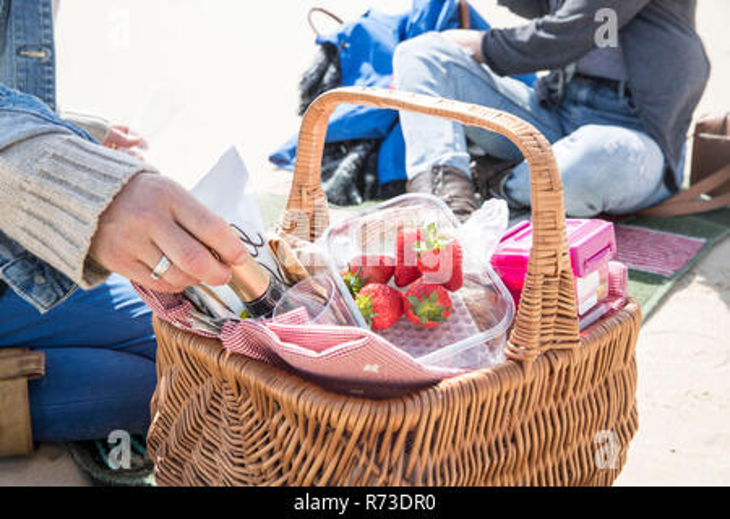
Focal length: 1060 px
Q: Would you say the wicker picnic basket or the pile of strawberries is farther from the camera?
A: The pile of strawberries
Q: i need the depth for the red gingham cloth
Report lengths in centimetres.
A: Around 82.2 cm
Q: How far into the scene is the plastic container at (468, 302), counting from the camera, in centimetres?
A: Around 97.0 cm
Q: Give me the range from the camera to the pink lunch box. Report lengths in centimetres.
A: Around 92.2 cm
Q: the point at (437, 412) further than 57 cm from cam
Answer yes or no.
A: Yes
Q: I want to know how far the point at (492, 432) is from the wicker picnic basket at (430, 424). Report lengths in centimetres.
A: Around 6.9 cm
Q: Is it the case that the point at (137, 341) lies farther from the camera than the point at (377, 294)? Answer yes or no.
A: Yes
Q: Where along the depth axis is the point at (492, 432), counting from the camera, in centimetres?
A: Around 85.7 cm
